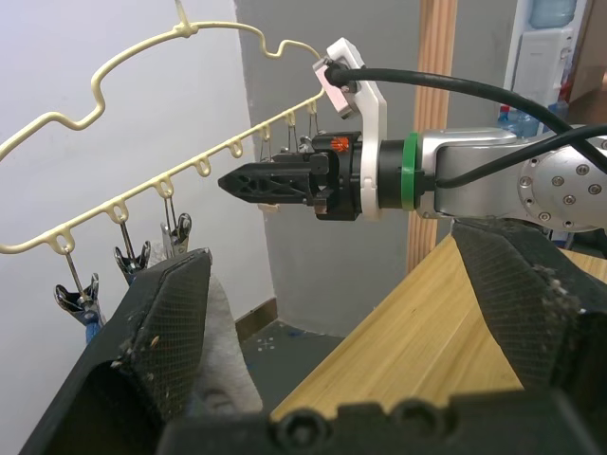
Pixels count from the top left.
<question>Which has the lower depth value, point (485, 215) or point (183, 367)?</question>
<answer>point (183, 367)</answer>
<question>Between point (427, 18) and point (570, 287), how far is it?</question>
<answer>19.0 inches</answer>
<question>Estimate the distance between the camera and point (449, 65).</question>
<answer>18.4 inches</answer>
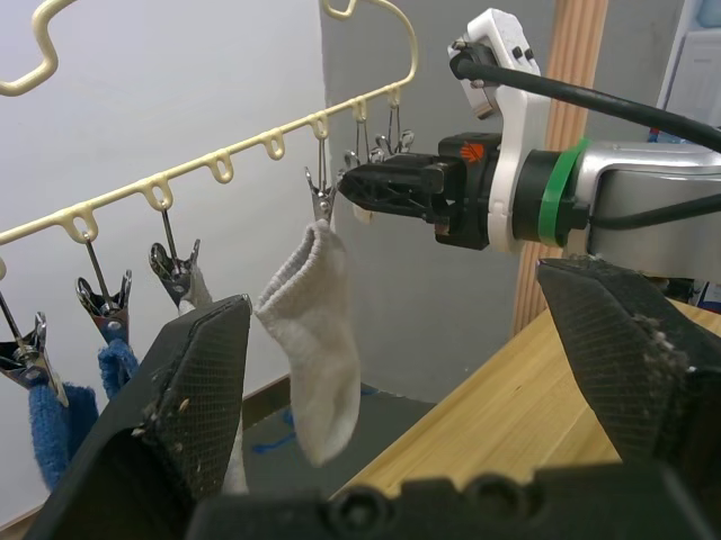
<question>Which has the lower depth value, point (573, 314) or point (454, 412)?</question>
<answer>point (573, 314)</answer>
<question>Between point (573, 314) and point (171, 378), how far is it?</question>
<answer>3.0 inches</answer>
<question>Estimate the distance between the camera and point (171, 378).</question>
<answer>2.7 inches</answer>
